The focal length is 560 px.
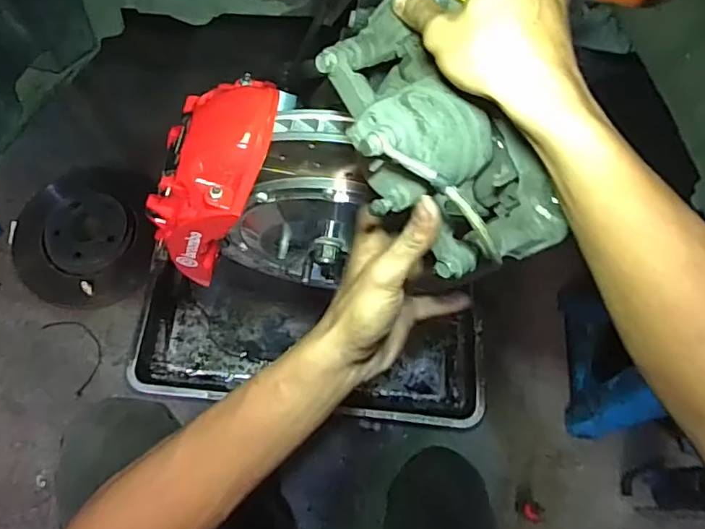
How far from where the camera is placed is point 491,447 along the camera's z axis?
3.206 feet

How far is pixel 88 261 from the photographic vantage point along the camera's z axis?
38.79 inches

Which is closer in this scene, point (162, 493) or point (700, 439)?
point (700, 439)

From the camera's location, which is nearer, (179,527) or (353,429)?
(179,527)

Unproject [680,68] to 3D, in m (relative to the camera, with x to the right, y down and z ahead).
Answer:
(0.391, -0.240, 0.706)

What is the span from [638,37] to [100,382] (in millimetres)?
977

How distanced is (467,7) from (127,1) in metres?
0.58

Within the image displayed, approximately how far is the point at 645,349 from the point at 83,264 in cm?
92.5

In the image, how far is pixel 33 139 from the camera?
1.07 meters

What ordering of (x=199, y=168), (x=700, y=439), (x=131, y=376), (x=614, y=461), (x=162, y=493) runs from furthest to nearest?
1. (x=614, y=461)
2. (x=131, y=376)
3. (x=199, y=168)
4. (x=162, y=493)
5. (x=700, y=439)

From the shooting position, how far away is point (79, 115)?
3.649 feet

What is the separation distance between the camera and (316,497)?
36.97 inches

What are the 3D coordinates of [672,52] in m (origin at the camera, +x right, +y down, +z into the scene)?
(0.384, -0.260, 0.707)

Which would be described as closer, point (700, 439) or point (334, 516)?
point (700, 439)

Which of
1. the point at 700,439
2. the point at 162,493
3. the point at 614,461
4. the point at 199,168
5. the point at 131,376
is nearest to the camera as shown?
the point at 700,439

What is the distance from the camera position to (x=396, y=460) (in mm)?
977

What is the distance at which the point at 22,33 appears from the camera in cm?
61.0

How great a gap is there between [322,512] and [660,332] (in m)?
0.74

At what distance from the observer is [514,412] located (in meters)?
1.02

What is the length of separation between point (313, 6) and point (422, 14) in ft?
1.53

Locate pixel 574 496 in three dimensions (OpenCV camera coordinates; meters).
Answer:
(0.347, 0.364, 0.977)

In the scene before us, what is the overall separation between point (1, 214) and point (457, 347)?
0.92 meters

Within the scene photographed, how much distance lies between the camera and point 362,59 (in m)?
0.42
